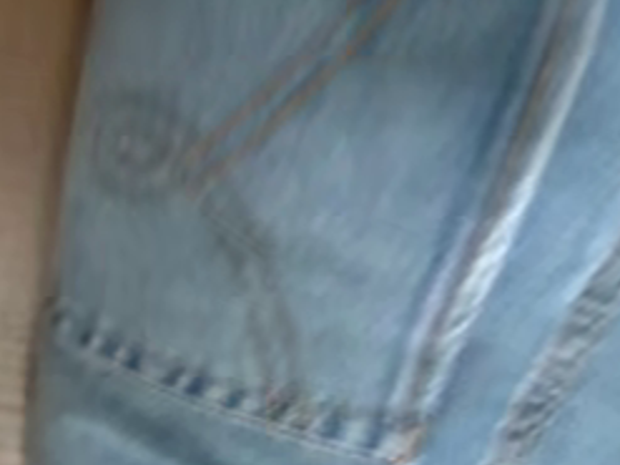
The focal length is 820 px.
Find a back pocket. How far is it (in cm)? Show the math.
Pixel: (259, 247)
Edges: (79, 110), (515, 181)
Span in pixels = sqrt((515 - 79)**2 + (181 - 110)**2) = 442 px
Actual span ~ 13.0 cm
Depth = focal length * actual span / span in pixels = 820 * 13.0 / 442 = 24.1 cm
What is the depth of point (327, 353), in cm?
26.1
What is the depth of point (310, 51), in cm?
22.2
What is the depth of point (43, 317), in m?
0.255
